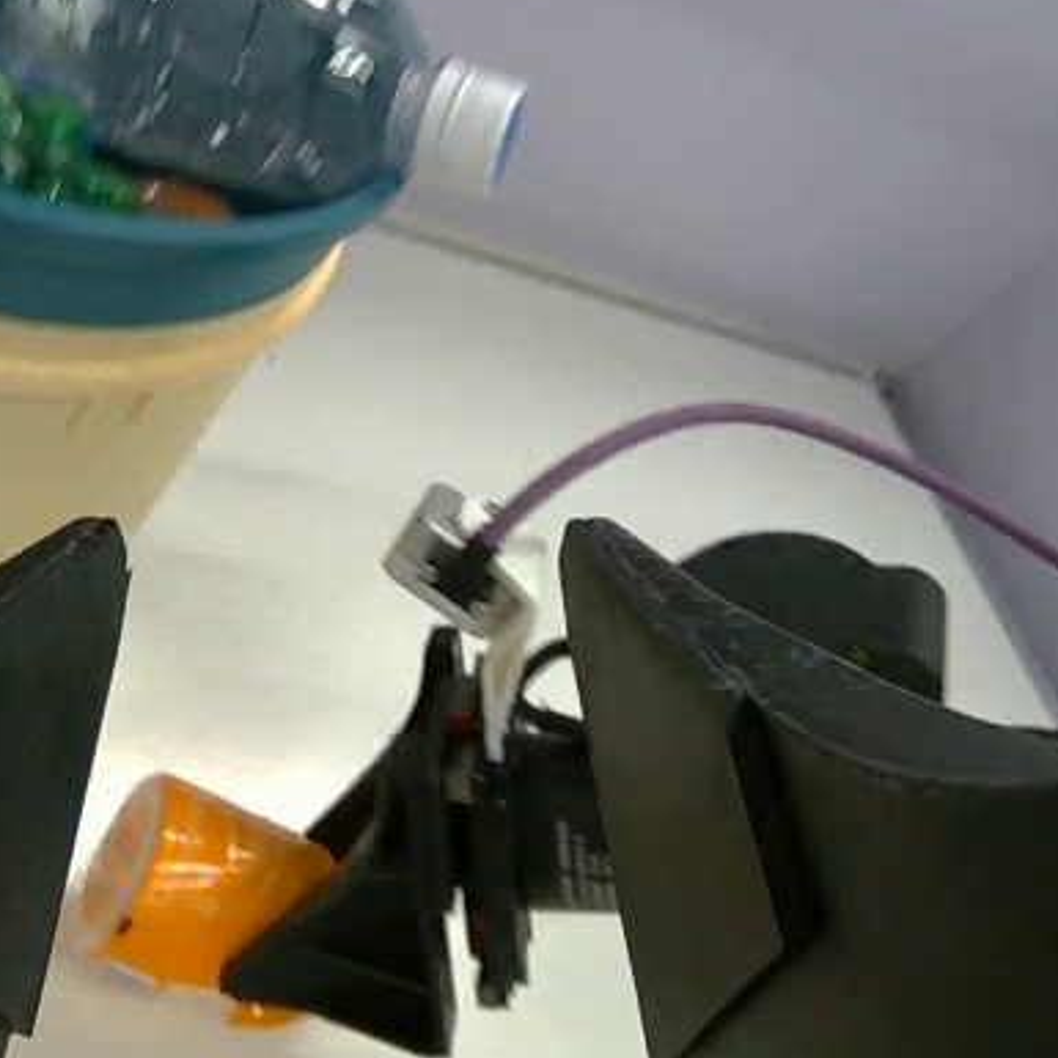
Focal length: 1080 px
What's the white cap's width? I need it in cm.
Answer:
2.5 cm
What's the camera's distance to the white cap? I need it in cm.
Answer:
26.6 cm
